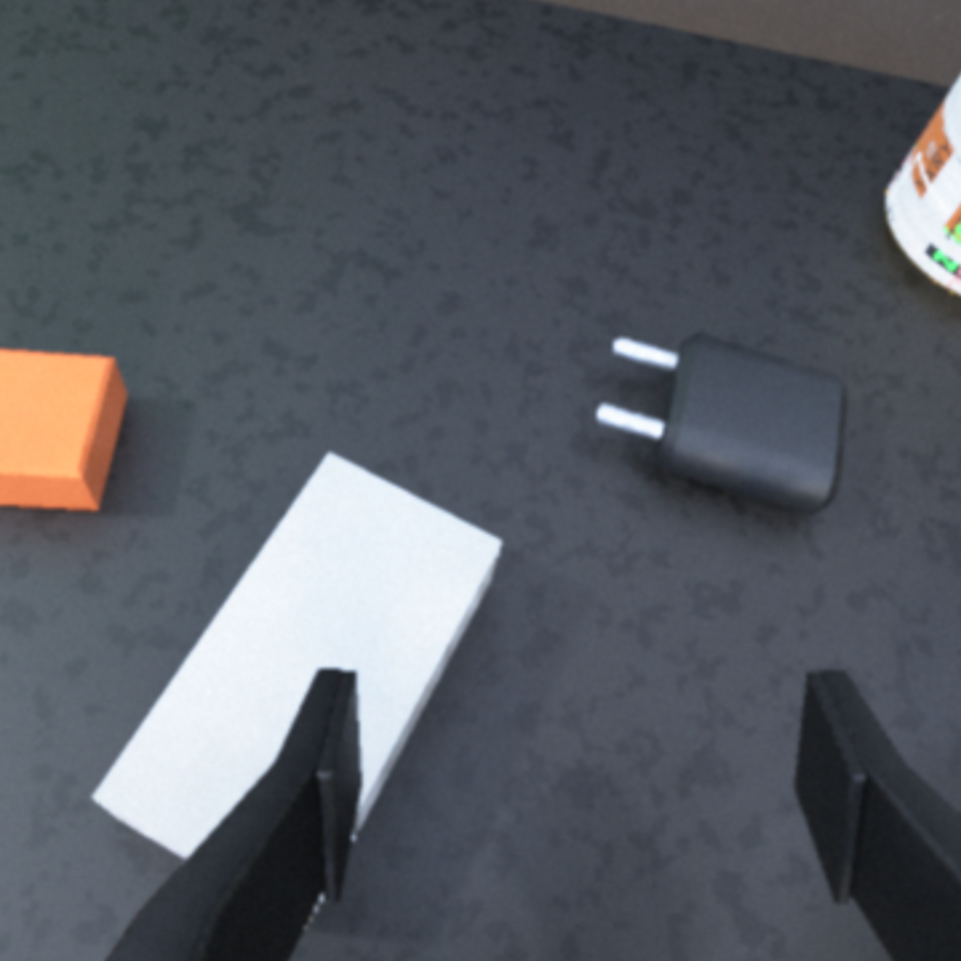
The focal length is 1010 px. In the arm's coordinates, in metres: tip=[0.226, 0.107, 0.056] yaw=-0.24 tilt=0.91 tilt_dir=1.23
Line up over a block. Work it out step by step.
Block: pixel (292, 617)
Spot straight below the gripper: (537, 781)
Error right in the image ≈ -0.046 m
Error up in the image ≈ 0.022 m
Image right, in the arm's axes = (cos(yaw), sin(yaw)) = (cos(-0.24), sin(-0.24)) = (0.971, -0.238)
Image up, in the arm's axes = (-sin(yaw), cos(yaw)) = (0.238, 0.971)
Move = error right · image right + error up · image up = -0.046 · (0.971, -0.238) + 0.022 · (0.238, 0.971) = (-0.039, 0.032) m
New position = tip + move = (0.226, 0.107) + (-0.039, 0.032) = (0.187, 0.139) m
Distance to move = √((-0.039)² + 0.032²) = 0.050 m
Already lined up (within 0.02 m)? 0.050 ≥ 0.02, so no
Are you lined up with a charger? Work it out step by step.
Charger: pixel (743, 420)
Spot straight below the gripper: (537, 781)
Error right in the image ≈ 0.043 m
Error up in the image ≈ 0.071 m
Image right, in the arm's axes = (cos(yaw), sin(yaw)) = (cos(-0.24), sin(-0.24)) = (0.971, -0.238)
Image up, in the arm's axes = (-sin(yaw), cos(yaw)) = (0.238, 0.971)
Move = error right · image right + error up · image up = 0.043 · (0.971, -0.238) + 0.071 · (0.238, 0.971) = (0.059, 0.059) m
New position = tip + move = (0.226, 0.107) + (0.059, 0.059) = (0.285, 0.166) m
Distance to move = √(0.059² + 0.059²) = 0.083 m
Lined up (within 0.02 m)? 0.083 ≥ 0.02, so no
